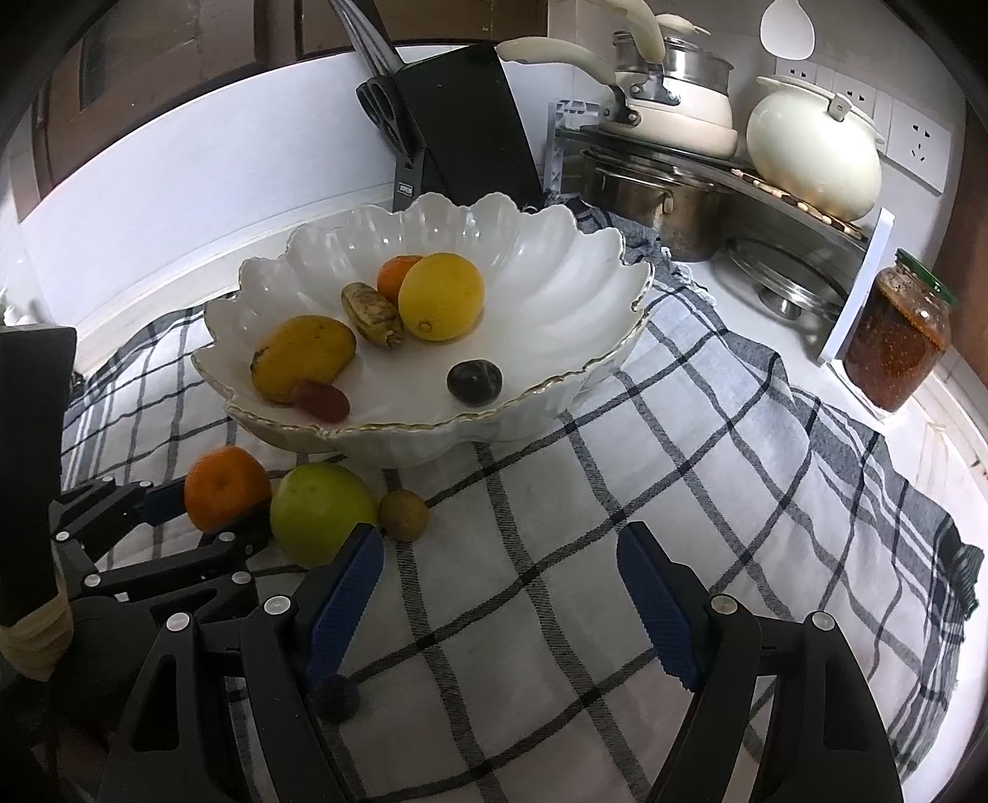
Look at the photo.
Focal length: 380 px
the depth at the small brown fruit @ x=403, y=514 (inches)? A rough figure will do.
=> Approx. 6 in
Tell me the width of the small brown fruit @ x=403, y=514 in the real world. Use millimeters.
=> Approx. 24 mm
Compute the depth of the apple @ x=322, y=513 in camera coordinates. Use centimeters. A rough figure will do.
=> Approx. 14 cm
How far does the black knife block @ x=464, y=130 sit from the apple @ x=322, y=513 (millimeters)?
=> Approx. 350 mm
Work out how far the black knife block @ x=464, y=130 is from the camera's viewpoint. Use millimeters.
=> Approx. 283 mm
